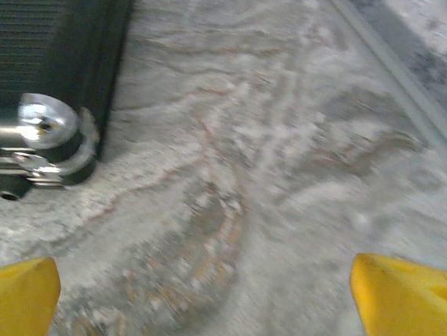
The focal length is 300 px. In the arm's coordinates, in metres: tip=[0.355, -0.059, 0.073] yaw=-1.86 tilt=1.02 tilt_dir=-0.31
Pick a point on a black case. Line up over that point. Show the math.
Black case: pixel (30, 38)
Going straight down, the gripper lands at: (201, 298)
Gap right in the picture ≈ -0.073 m
Gap up in the picture ≈ 0.092 m
Picture right, in the arm's axes = (cos(yaw), sin(yaw)) = (cos(-1.86), sin(-1.86)) = (-0.285, -0.958)
Picture up, in the arm's axes = (-sin(yaw), cos(yaw)) = (0.958, -0.285)
Move = gap right × picture right + gap up × picture up = -0.073 × (-0.285, -0.958) + 0.092 × (0.958, -0.285) = (0.109, 0.044) m
New position = tip + move = (0.355, -0.059) + (0.109, 0.044) = (0.464, -0.015) m
Distance to move = √(0.109² + 0.044²) = 0.118 m
Lined up before moving (within 0.02 m)? 0.118 ≥ 0.02, so no
